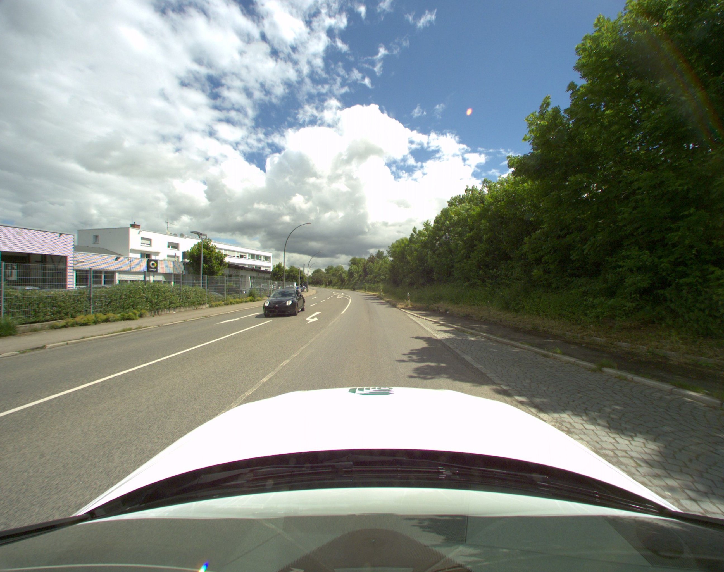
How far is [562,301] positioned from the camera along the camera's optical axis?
368 inches

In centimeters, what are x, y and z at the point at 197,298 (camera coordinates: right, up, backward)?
(-1067, -91, -1704)

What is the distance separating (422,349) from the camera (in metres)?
6.47

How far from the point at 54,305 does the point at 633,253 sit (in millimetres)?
17340

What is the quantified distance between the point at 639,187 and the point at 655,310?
3108 mm

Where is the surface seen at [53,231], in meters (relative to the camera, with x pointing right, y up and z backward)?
(-30.39, 5.07, -26.25)

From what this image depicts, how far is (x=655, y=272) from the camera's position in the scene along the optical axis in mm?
6421

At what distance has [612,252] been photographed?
27.5 feet

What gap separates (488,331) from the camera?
8.55m

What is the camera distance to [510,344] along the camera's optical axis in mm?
7100

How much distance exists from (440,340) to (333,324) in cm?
474

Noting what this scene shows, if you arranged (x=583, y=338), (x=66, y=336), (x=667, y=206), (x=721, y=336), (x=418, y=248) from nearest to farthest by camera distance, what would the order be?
(x=721, y=336) → (x=667, y=206) → (x=583, y=338) → (x=66, y=336) → (x=418, y=248)

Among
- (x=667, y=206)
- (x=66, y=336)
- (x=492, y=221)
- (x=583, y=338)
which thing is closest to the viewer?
(x=667, y=206)

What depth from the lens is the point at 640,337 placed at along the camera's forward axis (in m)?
6.50

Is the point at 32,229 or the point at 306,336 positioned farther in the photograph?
the point at 32,229

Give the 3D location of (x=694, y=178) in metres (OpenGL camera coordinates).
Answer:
(6.31, 2.02, -5.22)

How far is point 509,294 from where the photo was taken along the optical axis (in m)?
12.2

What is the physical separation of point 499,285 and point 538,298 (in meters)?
3.68

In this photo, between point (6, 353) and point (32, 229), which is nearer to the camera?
point (6, 353)

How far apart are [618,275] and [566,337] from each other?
217cm

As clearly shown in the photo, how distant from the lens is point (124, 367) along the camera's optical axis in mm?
5292

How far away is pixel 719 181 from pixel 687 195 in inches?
20.9
